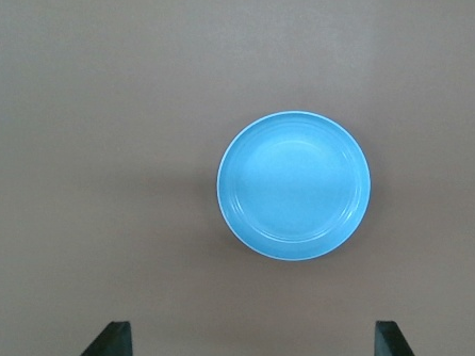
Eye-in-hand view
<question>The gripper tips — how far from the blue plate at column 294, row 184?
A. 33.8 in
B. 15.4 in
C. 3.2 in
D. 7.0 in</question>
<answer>B</answer>
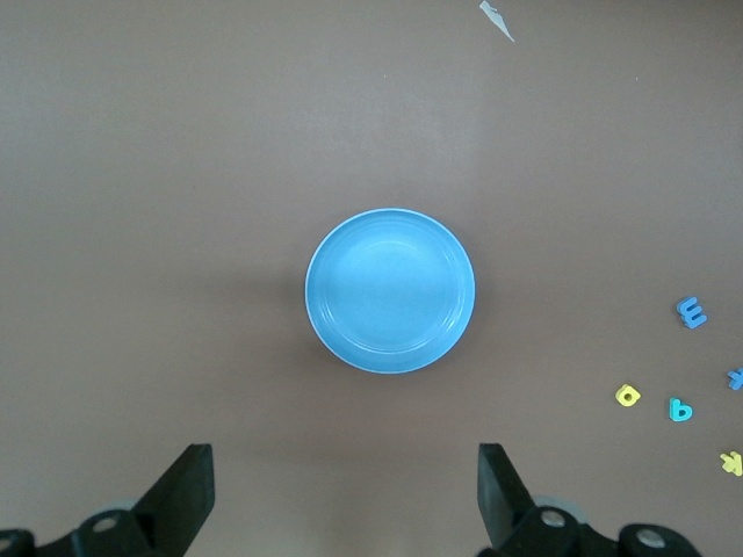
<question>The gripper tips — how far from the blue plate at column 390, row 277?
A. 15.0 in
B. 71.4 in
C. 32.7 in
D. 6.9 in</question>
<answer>A</answer>
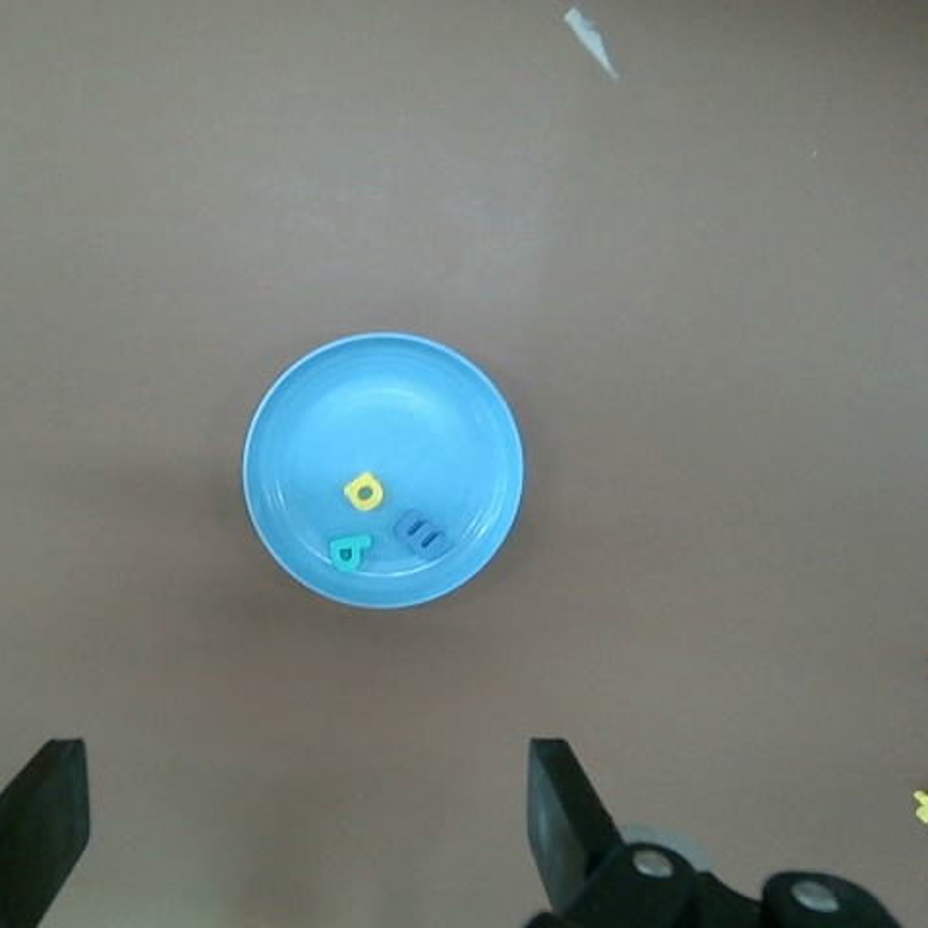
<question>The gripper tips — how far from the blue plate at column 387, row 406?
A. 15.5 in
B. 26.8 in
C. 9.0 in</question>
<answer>A</answer>
